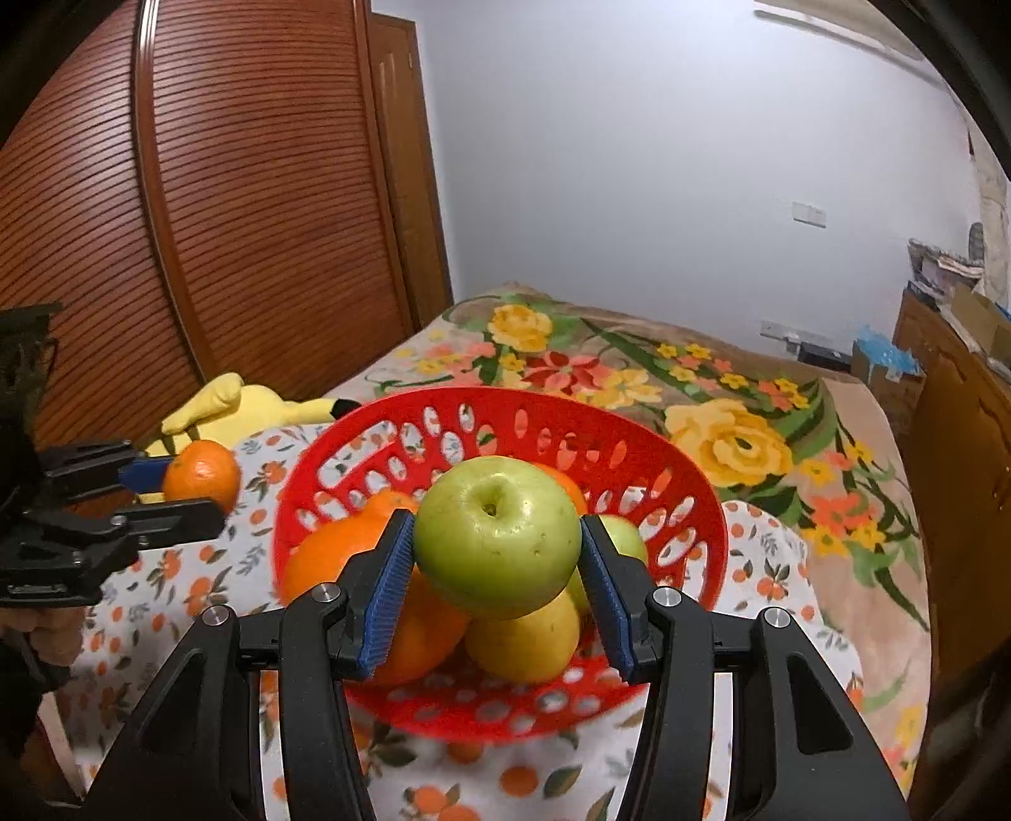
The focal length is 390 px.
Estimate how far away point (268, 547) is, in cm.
29.5
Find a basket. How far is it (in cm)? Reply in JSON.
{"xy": [623, 466], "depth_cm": 24.9}
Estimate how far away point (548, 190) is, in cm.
174.3
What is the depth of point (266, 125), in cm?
63.3
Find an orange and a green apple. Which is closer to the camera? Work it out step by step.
Orange: at (205, 468), depth ≈ 13.1 cm
Green apple: at (496, 528), depth ≈ 9.5 cm
Compare the depths: 9.5 < 13.1
Closer to the camera: green apple
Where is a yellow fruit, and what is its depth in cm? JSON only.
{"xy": [531, 648], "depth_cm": 15.5}
